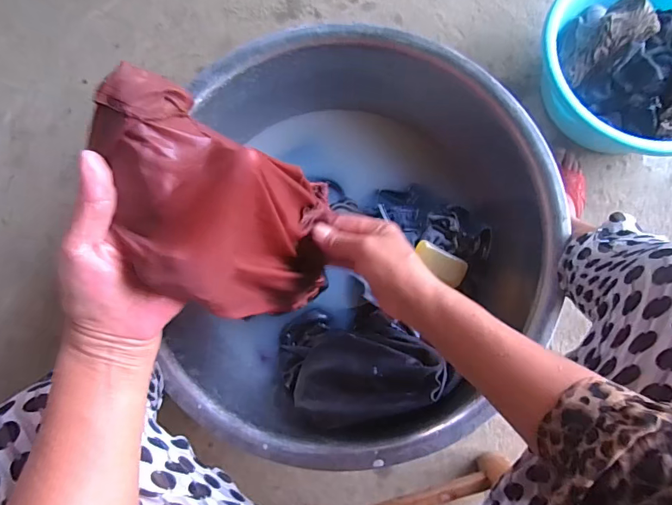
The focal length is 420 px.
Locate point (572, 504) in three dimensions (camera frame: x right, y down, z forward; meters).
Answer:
(0.150, 0.159, 0.268)

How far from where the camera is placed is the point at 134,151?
10.04 inches

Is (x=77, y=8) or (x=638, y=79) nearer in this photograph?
(x=638, y=79)

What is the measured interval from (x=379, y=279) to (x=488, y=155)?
41.7 cm

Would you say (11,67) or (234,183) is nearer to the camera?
(234,183)

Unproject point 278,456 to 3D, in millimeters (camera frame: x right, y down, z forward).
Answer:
(-79, 276, 573)

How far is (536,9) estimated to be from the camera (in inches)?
35.18

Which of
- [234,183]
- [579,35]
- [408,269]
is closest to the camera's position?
[234,183]

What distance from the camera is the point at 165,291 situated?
28.9 centimetres

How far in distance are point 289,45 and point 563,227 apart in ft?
1.668

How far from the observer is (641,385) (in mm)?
327

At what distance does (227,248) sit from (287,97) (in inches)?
21.10

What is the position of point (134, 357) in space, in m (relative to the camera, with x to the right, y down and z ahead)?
(-0.142, 0.074, 0.297)

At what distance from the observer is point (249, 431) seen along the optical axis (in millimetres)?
580

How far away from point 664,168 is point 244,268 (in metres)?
0.883

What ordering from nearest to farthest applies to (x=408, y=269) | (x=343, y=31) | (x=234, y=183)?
1. (x=234, y=183)
2. (x=408, y=269)
3. (x=343, y=31)

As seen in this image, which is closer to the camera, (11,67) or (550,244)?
(550,244)

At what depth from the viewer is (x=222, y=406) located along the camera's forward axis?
1.969 feet

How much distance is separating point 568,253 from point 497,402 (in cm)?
29.4

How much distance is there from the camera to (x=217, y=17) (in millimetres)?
933

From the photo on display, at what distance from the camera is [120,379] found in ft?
0.948

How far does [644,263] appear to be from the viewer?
0.366m

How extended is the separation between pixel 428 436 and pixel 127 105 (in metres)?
0.526
